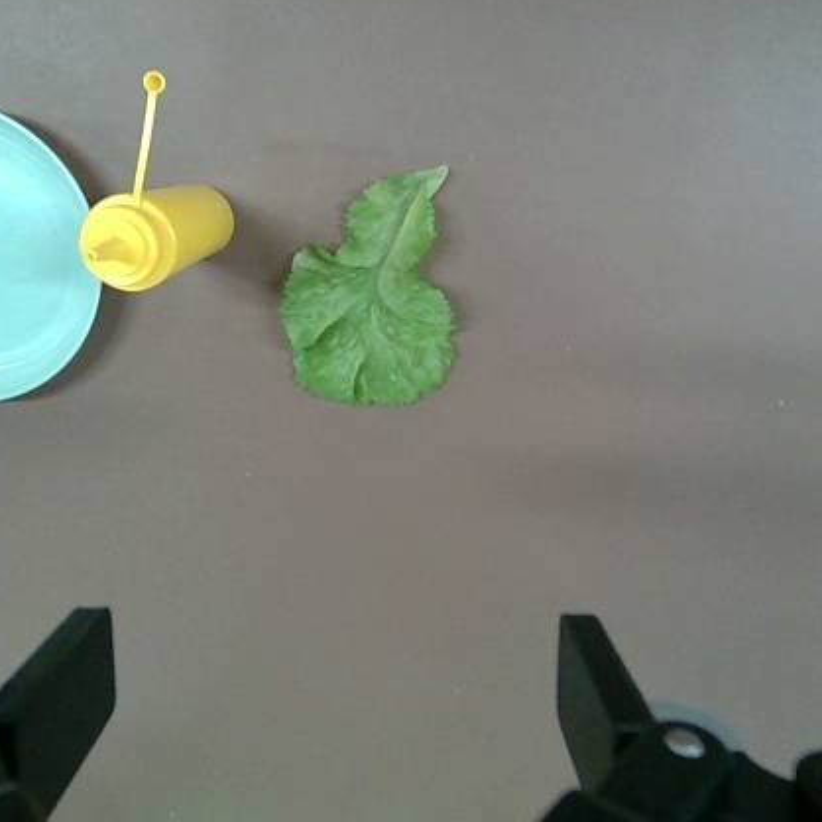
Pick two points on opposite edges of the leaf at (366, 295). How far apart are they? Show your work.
Actual span ≈ 13.9 cm
Edges: (362, 197), (372, 401)
Apparent span = √((372 - 362)² + (401 - 197)²) = 204 px
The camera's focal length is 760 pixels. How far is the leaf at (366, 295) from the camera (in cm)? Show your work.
Distance = focal length × actual span / apparent span = 760 × 13.9 / 204 = 51.8 cm
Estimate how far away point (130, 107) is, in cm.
49.1
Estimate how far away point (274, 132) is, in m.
0.494
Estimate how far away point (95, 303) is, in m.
0.502
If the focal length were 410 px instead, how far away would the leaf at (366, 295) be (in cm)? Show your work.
Distance = focal length × actual span / apparent span = 410 × 13.9 / 204 = 27.9 cm
